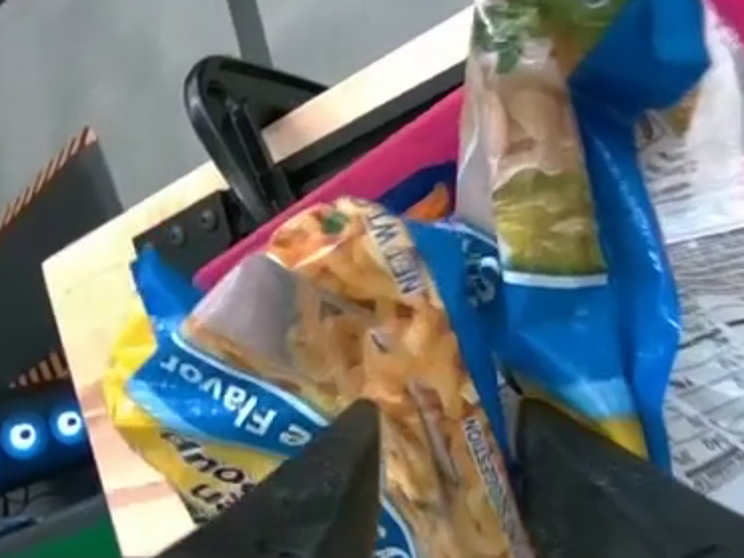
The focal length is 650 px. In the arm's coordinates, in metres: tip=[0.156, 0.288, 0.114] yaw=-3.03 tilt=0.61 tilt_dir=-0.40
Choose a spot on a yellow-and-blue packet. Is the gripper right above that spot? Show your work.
Yellow-and-blue packet: at (386, 408)
Going straight down, the gripper lands at: (450, 426)
Error right in the image ≈ -0.007 m
Error up in the image ≈ 0.004 m
Image right, in the arm's axes = (cos(yaw), sin(yaw)) = (cos(-3.03), sin(-3.03)) = (-0.994, -0.111)
Image up, in the arm's axes = (-sin(yaw), cos(yaw)) = (0.111, -0.994)
Move = error right · image right + error up · image up = -0.007 · (-0.994, -0.111) + 0.004 · (0.111, -0.994) = (0.007, -0.003) m
New position = tip + move = (0.156, 0.288) + (0.007, -0.003) = (0.163, 0.285) m
Distance to move = √(0.007² + (-0.003)²) = 0.008 m
Lined up (within 0.02 m)? 0.008 < 0.02, so yes
